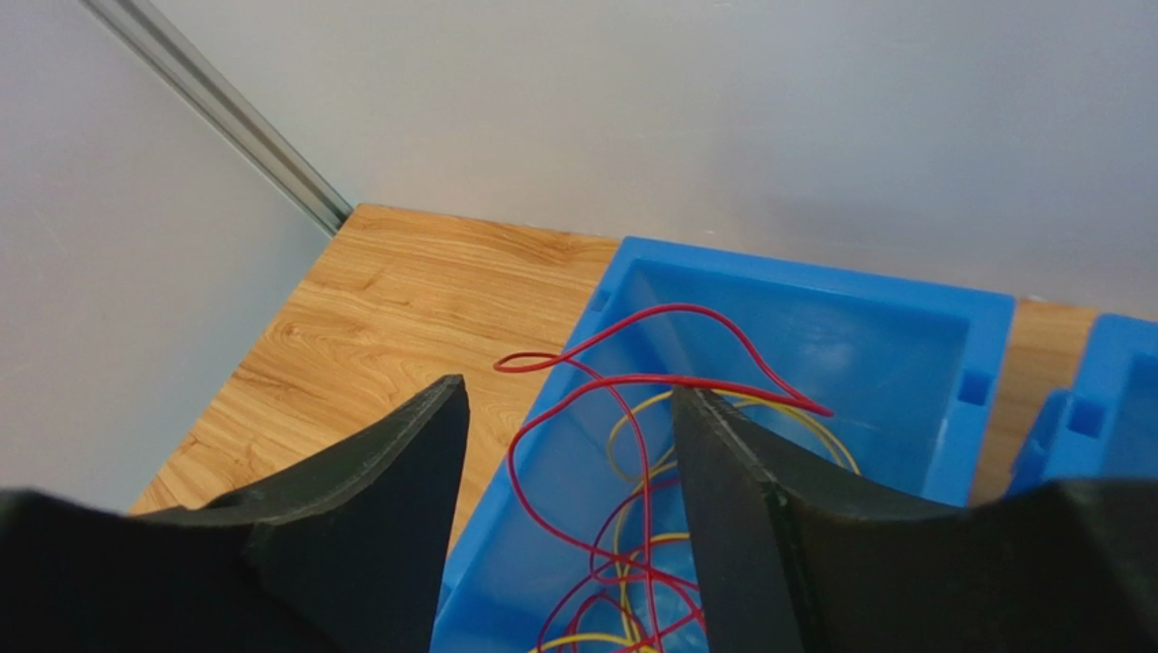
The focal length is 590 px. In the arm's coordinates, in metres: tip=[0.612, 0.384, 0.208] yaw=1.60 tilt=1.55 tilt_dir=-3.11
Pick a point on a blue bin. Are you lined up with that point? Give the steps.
Blue bin: at (886, 346)
Spot straight below the gripper: (717, 578)
Gap right in the image ≈ 0.093 m
Gap up in the image ≈ 0.053 m
Image right, in the arm's axes = (cos(yaw), sin(yaw)) = (cos(1.60), sin(1.60)) = (-0.029, 1.000)
Image up, in the arm's axes = (-sin(yaw), cos(yaw)) = (-1.000, -0.029)
Move = gap right × image right + gap up × image up = 0.093 × (-0.029, 1.000) + 0.053 × (-1.000, -0.029) = (-0.056, 0.091) m
Goal = tip + move = (0.612, 0.384) + (-0.056, 0.091) = (0.556, 0.475) m
Distance to move = √((-0.056)² + 0.091²) = 0.107 m
Lined up (within 0.02 m)? 0.107 ≥ 0.02, so no
